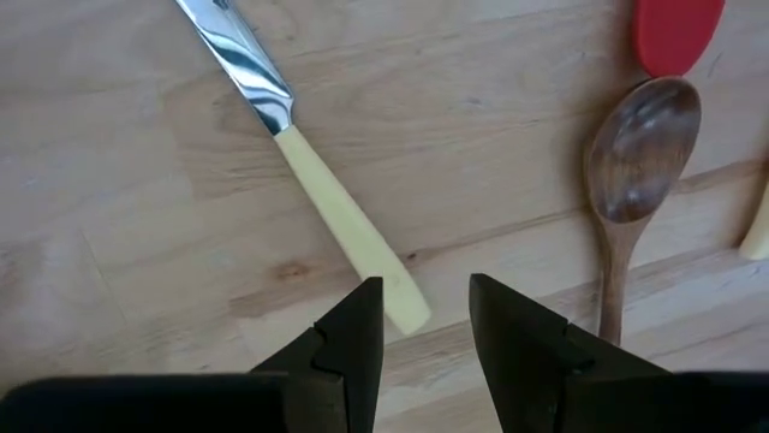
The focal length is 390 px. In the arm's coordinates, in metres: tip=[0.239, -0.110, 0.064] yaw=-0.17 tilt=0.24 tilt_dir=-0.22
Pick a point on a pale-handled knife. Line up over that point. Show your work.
Pale-handled knife: at (257, 73)
Where the gripper would land: (372, 207)
Gap right in the image ≈ -0.043 m
Gap up in the image ≈ 0.057 m
Image right, in the arm's axes = (cos(yaw), sin(yaw)) = (cos(-0.17), sin(-0.17)) = (0.986, -0.169)
Image up, in the arm's axes = (-sin(yaw), cos(yaw)) = (0.169, 0.986)
Move = gap right × image right + gap up × image up = -0.043 × (0.986, -0.169) + 0.057 × (0.169, 0.986) = (-0.033, 0.063) m
Goal = tip + move = (0.239, -0.110) + (-0.033, 0.063) = (0.206, -0.047) m
Length of the move = √((-0.033)² + 0.063²) = 0.071 m
Lined up to begin with (within 0.02 m)? 0.071 ≥ 0.02, so no
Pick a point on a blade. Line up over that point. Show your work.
Blade: at (262, 100)
Where the gripper would land: (372, 207)
Gap right in the image ≈ -0.043 m
Gap up in the image ≈ 0.047 m
Image right, in the arm's axes = (cos(yaw), sin(yaw)) = (cos(-0.17), sin(-0.17)) = (0.986, -0.169)
Image up, in the arm's axes = (-sin(yaw), cos(yaw)) = (0.169, 0.986)
Move = gap right × image right + gap up × image up = -0.043 × (0.986, -0.169) + 0.047 × (0.169, 0.986) = (-0.034, 0.054) m
Goal = tip + move = (0.239, -0.110) + (-0.034, 0.054) = (0.205, -0.056) m
Length of the move = √((-0.034)² + 0.054²) = 0.064 m
Lined up to begin with (within 0.02 m)? 0.064 ≥ 0.02, so no
